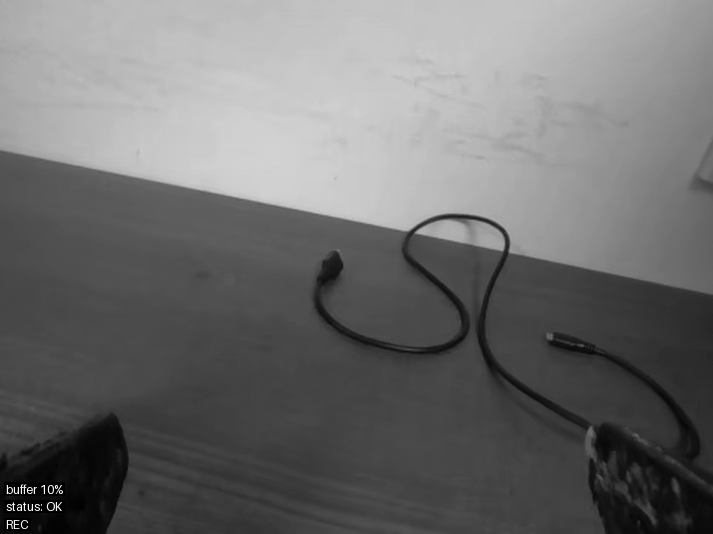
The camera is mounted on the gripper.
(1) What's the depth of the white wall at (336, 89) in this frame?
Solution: 564 mm
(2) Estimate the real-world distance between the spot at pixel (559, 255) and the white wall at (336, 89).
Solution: 350 mm
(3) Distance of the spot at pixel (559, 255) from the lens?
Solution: 621 mm
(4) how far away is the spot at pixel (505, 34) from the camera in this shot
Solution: 514 mm
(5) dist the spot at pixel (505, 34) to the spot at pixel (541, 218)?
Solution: 221 mm
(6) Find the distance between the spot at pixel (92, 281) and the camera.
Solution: 428 mm
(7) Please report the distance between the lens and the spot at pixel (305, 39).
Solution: 543 mm
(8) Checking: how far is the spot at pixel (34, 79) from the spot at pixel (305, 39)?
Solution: 355 mm
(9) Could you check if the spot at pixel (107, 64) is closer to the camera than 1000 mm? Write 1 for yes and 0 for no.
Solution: 1
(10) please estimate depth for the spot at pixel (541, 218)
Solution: 601 mm
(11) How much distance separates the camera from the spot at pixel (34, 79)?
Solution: 608 mm
